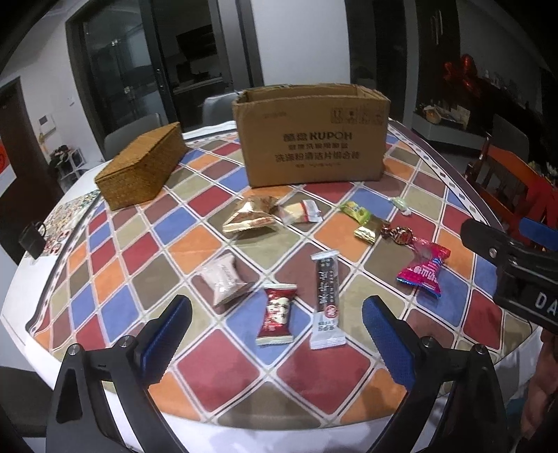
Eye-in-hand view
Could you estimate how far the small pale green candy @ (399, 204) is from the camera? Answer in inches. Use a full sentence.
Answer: Measured from the camera, the small pale green candy @ (399, 204) is 11.3 in away.
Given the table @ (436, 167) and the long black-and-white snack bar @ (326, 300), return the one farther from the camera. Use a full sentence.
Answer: Comparing the table @ (436, 167) with the long black-and-white snack bar @ (326, 300), the object at greater depth is the table.
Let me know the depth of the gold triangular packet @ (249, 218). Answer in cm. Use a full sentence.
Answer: The gold triangular packet @ (249, 218) lies at roughly 27.0 cm from the camera.
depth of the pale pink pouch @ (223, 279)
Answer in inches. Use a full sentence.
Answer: Along the camera's viewing axis, the pale pink pouch @ (223, 279) is 8.5 in out.
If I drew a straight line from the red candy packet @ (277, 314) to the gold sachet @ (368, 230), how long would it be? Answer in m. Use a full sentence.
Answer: The gold sachet @ (368, 230) lies at a distance from the red candy packet @ (277, 314) of about 0.156 m.
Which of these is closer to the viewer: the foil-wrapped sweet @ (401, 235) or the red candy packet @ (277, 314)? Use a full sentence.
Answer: Looking at the foil-wrapped sweet @ (401, 235) and the red candy packet @ (277, 314), the camera sits closer to the red candy packet.
